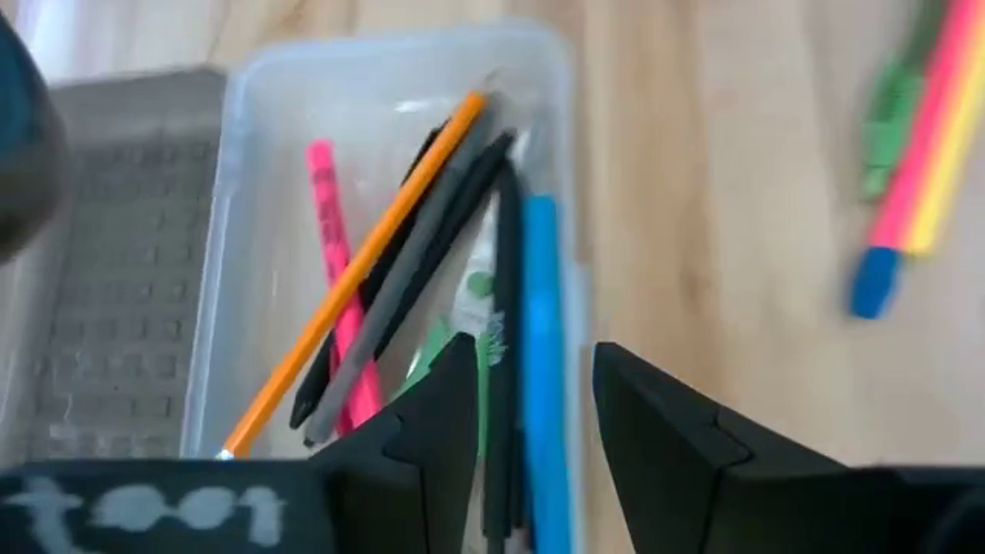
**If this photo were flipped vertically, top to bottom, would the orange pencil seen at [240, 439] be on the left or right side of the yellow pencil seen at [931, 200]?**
left

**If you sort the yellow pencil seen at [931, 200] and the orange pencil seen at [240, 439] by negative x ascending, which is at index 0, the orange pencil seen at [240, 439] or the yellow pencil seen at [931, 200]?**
the yellow pencil

